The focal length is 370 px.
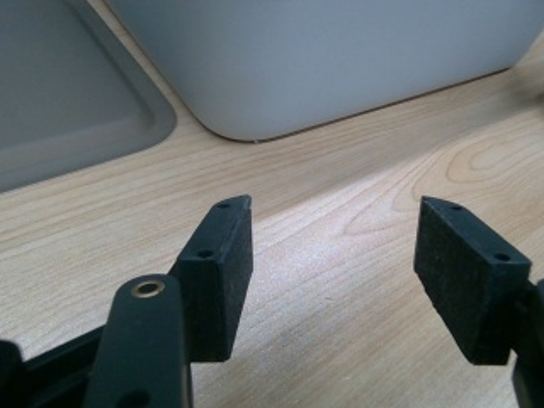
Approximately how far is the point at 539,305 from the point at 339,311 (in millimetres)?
81

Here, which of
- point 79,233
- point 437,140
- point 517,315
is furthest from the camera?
point 437,140

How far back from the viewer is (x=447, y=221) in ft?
0.267

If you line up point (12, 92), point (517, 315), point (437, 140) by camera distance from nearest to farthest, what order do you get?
point (517, 315), point (12, 92), point (437, 140)

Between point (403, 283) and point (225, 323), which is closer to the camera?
point (225, 323)

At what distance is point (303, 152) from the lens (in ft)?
0.629

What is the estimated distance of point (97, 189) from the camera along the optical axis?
0.159 meters

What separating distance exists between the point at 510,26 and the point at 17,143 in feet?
0.990

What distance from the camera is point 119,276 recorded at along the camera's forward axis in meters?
0.134

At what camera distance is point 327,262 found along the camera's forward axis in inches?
5.81

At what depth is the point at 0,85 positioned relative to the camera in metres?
0.192

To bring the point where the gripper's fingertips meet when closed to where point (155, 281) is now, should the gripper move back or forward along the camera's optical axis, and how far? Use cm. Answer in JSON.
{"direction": "back", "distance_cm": 4.3}

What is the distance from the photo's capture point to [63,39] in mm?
228

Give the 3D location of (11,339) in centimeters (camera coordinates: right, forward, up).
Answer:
(-7.8, 11.6, -4.1)

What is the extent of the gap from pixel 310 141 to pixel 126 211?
0.098 meters

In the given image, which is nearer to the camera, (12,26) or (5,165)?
(5,165)

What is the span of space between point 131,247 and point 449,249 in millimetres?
111

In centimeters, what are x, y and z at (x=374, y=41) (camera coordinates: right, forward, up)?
(5.1, 17.9, 8.0)

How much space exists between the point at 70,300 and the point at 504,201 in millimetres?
201

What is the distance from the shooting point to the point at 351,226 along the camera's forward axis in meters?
0.161

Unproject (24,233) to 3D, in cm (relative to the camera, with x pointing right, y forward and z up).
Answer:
(-9.0, 14.1, -1.1)

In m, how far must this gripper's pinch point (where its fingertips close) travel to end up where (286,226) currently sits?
0.046

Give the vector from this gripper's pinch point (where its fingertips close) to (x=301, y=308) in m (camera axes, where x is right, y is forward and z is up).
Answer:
(-0.007, 0.020, -0.030)

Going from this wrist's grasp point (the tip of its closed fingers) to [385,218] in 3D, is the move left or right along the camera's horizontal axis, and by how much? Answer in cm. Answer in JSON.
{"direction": "right", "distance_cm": 3.4}

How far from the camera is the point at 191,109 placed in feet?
0.636

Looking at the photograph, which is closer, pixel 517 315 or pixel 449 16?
pixel 517 315

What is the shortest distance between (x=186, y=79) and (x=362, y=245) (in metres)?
0.115
